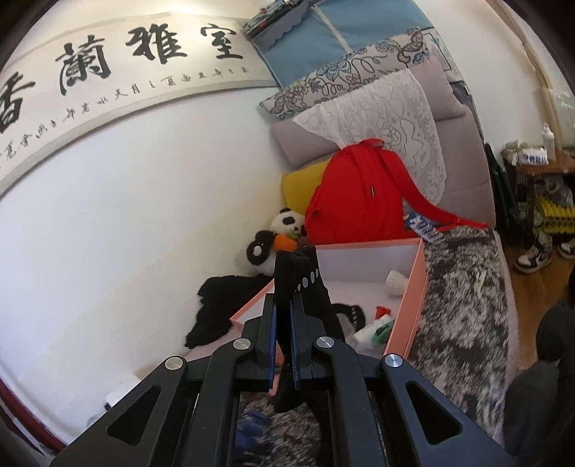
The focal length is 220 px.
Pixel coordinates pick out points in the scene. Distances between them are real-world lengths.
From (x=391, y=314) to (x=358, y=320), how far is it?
0.253 feet

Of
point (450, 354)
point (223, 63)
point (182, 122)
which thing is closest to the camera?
point (450, 354)

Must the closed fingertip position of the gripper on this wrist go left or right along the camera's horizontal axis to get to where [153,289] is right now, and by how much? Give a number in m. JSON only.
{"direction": "left", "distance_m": 0.438}

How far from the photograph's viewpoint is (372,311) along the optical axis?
46.4cm

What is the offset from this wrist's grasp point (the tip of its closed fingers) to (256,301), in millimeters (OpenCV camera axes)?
(-61, 96, 370)

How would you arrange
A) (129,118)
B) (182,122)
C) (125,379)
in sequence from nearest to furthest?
1. (125,379)
2. (129,118)
3. (182,122)

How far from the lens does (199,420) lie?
38mm

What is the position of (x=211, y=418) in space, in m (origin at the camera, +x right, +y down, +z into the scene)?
(-0.017, 0.042, 0.039)

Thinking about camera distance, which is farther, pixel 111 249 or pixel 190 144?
pixel 190 144

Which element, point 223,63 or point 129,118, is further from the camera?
point 223,63

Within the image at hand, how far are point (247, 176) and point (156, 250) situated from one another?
49.8cm

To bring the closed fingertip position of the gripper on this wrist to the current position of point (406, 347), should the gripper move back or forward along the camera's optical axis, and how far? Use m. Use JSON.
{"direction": "forward", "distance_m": 0.182}

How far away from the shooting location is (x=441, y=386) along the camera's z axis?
0.756 feet

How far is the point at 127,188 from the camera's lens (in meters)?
0.60

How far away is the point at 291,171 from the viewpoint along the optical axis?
110.0 centimetres

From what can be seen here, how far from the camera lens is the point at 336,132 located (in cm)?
78.3

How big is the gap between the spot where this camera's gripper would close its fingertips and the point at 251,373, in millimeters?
68

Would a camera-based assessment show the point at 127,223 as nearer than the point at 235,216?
Yes

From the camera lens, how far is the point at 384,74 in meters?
0.59

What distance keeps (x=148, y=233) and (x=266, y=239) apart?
0.41 meters

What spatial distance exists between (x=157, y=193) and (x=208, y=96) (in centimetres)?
53.1

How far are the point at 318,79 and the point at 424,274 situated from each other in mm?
858

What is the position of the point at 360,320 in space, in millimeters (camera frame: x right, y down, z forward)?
(172, 167, 445)

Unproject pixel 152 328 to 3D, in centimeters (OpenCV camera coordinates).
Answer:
(-44.6, 28.8, 62.5)

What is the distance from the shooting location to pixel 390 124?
0.64m

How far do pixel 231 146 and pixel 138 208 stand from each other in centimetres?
48.3

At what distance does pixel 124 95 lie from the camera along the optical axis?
0.55 metres
